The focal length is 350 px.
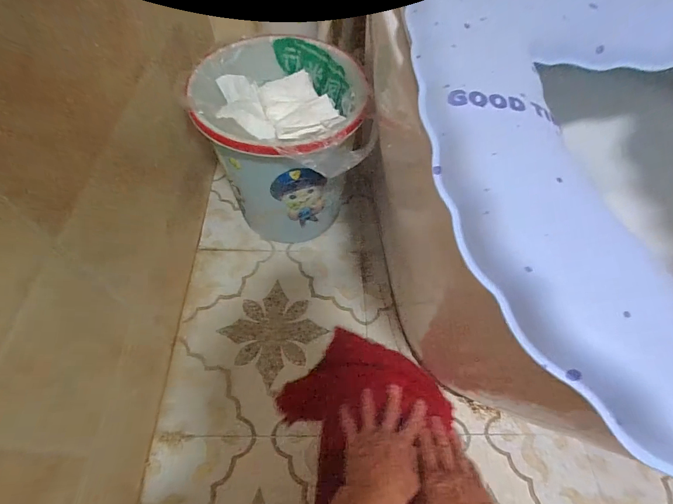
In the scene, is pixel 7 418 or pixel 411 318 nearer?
pixel 7 418

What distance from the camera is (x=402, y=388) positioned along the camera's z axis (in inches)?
19.87

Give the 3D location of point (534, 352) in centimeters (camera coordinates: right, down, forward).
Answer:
(9.5, 4.8, 16.7)

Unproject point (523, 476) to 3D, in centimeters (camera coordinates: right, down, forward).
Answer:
(24.9, 30.1, 46.4)

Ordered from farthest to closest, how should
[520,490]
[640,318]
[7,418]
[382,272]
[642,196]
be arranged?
1. [382,272]
2. [520,490]
3. [642,196]
4. [7,418]
5. [640,318]

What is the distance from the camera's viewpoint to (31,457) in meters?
0.290

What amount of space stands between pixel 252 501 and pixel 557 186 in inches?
19.27

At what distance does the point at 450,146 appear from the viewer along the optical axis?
0.687ft

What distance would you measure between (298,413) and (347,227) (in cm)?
32.6

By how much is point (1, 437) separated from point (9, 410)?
0.018 m

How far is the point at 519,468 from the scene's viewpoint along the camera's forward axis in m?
0.469

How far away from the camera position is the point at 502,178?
0.189 metres

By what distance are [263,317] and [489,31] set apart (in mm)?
472

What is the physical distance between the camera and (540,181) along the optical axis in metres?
0.189

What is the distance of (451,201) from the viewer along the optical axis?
20.0 cm

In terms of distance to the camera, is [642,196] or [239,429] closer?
[642,196]

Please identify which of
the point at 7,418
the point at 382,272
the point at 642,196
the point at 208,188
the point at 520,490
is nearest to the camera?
the point at 7,418

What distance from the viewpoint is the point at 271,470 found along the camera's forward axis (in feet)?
1.501

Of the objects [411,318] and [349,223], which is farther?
[349,223]

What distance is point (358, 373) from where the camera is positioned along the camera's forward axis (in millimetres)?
521

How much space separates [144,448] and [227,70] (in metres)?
0.533

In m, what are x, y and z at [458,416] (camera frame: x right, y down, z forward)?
(0.174, 0.235, 0.496)

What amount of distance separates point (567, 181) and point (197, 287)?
0.546 metres
